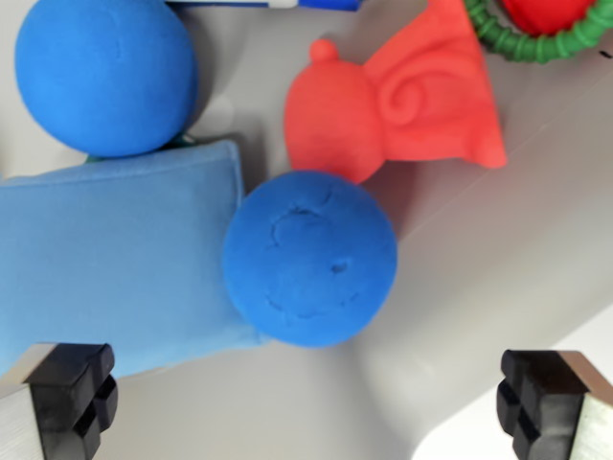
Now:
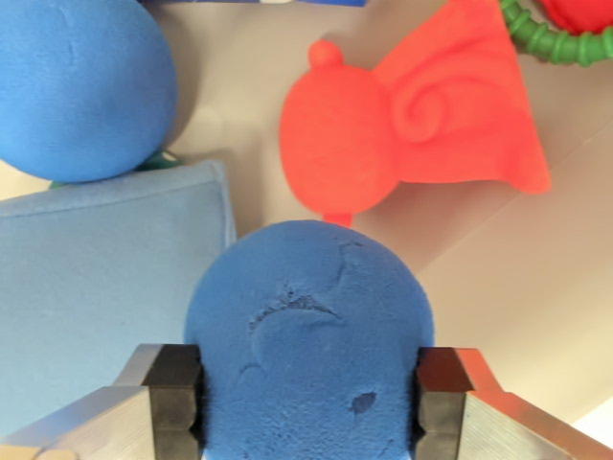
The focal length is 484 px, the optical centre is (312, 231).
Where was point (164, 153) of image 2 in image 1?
[184, 136]
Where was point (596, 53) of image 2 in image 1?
[550, 52]
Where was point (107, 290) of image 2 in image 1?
[140, 246]
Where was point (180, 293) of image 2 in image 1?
[200, 251]
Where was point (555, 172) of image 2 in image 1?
[516, 153]
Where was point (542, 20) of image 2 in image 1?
[507, 24]
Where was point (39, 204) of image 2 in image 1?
[85, 173]
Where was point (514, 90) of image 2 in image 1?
[478, 82]
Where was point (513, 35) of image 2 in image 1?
[483, 37]
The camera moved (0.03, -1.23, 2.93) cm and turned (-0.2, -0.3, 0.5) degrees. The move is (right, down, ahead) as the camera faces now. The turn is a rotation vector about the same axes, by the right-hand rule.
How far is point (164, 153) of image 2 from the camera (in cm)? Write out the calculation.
Match in image 1: (184, 136)
Lens distortion: small
With the camera's turn undone = (184, 136) rotated by (0.2, 0.3, -0.5) degrees = (186, 135)
Disparity in x = 186 − 164 = 22 px
Pixels from centre = 186 − 312 = -126 px
Depth = (focal length × move right − pixels from centre × move ahead) ÷ disparity = (484 × 0.03 − (-126) × 2.93) ÷ 22 = (14.52 − (-369.18)) ÷ 22 = 383.7 ÷ 22 = 17.4 cm
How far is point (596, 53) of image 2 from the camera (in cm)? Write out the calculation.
Match in image 1: (550, 52)
Lens distortion: small
With the camera's turn undone = (550, 52) rotated by (0.2, 0.3, -0.5) degrees = (552, 48)
Disparity in x = 552 − 596 = -44 px
Pixels from centre = 552 − 312 = 240 px
Depth = (focal length × move right − pixels from centre × move ahead) ÷ disparity = (484 × 0.03 − 240 × 2.93) ÷ (-44) = (14.52 − 703.2) ÷ (-44) = -688.68 ÷ (-44) = 15.7 cm
